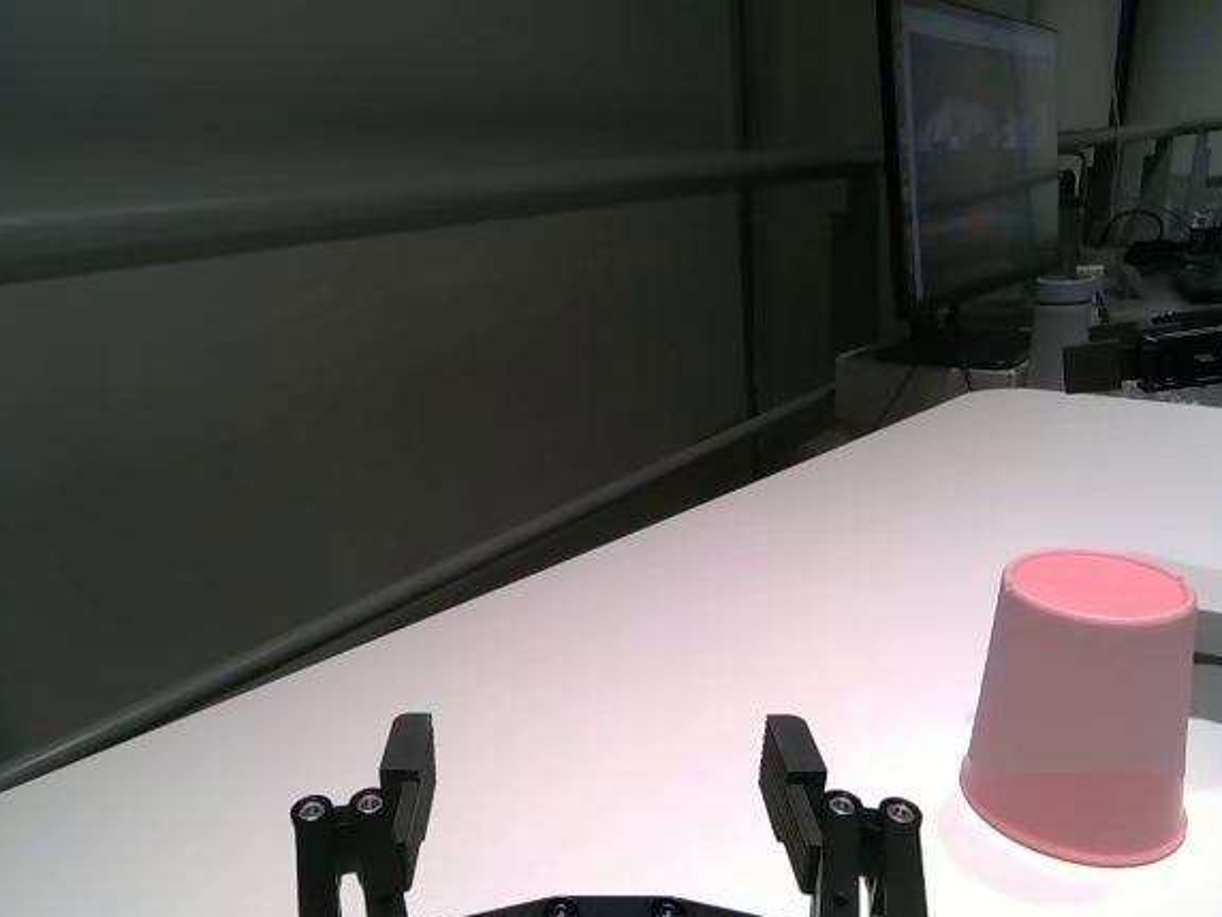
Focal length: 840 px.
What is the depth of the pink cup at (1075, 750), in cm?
27.0
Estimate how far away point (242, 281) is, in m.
0.820
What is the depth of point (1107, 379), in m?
0.298
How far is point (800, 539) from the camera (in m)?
0.521
